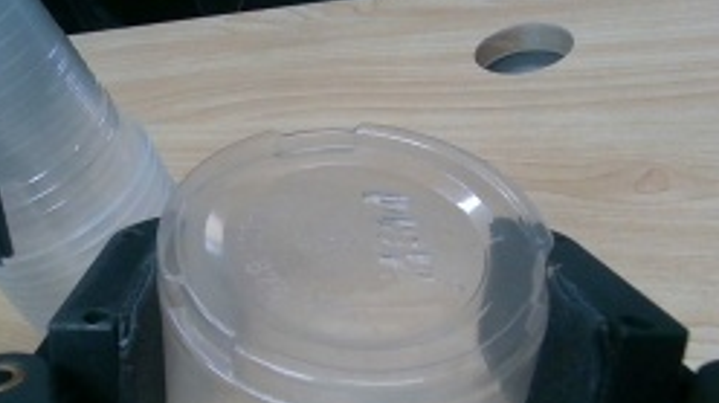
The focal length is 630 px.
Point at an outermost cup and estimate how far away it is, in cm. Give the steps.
Pixel: (355, 244)
Endpoints: (166, 356), (534, 356)
Apparent size = 534 - 166 = 368 px
Physical size ≈ 4.8 cm
Depth = focal length * physical size / apparent size = 630 * 4.8 / 368 = 8.2 cm
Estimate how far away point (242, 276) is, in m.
0.086
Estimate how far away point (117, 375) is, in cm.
7.3
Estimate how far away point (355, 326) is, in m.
0.081
